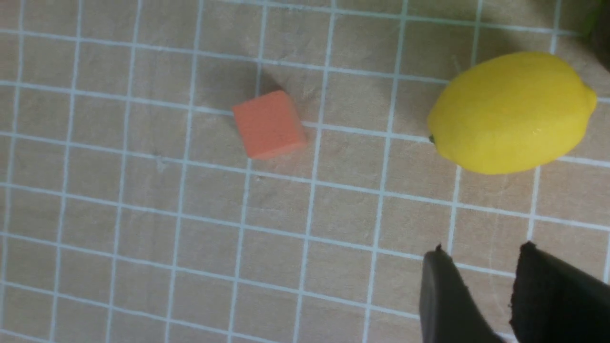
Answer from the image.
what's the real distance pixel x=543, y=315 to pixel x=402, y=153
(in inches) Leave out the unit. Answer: 8.1
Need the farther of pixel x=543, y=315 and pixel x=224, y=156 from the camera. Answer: pixel x=224, y=156
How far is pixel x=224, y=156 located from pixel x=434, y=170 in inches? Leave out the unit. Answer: 5.8
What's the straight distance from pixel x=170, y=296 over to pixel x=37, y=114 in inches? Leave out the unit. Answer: 6.9
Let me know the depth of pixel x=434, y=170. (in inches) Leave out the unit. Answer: 11.4
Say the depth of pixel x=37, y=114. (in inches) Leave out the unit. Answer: 13.3
